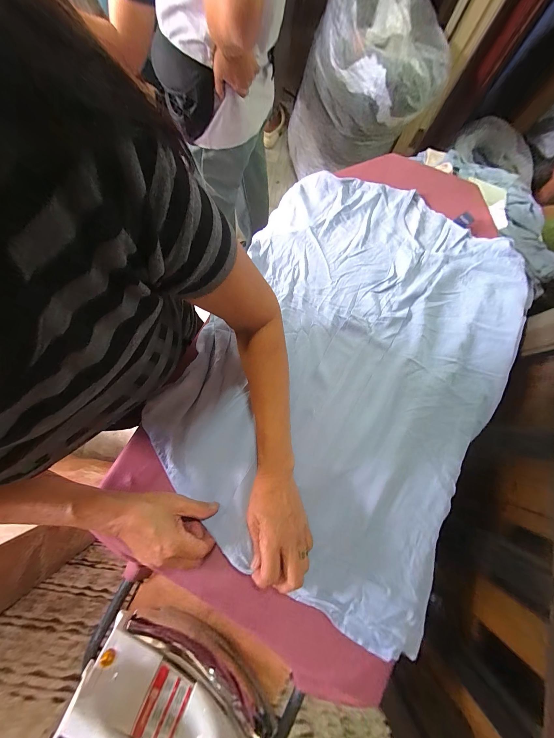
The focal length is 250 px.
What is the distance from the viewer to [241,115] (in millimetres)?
583

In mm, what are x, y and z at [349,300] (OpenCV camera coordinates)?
(127, -120, 439)

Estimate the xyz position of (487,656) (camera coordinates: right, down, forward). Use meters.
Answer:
(0.285, 0.390, 0.339)

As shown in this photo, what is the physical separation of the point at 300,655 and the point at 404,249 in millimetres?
633

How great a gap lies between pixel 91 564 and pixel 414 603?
82.5 cm

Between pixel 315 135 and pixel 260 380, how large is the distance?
148.9cm

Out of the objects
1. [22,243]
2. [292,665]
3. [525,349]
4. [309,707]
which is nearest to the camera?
[22,243]

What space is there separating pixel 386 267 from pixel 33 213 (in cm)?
47.2

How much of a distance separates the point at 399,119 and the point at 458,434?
1320 millimetres

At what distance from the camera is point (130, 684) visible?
0.31 metres

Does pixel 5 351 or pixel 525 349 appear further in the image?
pixel 525 349

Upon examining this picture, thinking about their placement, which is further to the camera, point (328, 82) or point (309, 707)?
point (328, 82)

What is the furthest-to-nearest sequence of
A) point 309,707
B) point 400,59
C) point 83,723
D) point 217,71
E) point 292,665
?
point 400,59 → point 217,71 → point 309,707 → point 292,665 → point 83,723

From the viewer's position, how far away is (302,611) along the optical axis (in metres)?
0.33

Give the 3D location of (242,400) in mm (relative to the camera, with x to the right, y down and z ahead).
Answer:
(-56, 51, 404)

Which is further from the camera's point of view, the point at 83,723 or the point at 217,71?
the point at 217,71

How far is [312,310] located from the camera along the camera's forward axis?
0.43 metres

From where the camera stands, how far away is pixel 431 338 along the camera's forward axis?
413 mm

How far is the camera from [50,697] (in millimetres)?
390

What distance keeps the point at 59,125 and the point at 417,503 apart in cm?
48.4

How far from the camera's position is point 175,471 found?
37.2 cm

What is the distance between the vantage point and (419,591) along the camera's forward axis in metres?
0.34

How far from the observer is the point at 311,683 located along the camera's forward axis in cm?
31.9
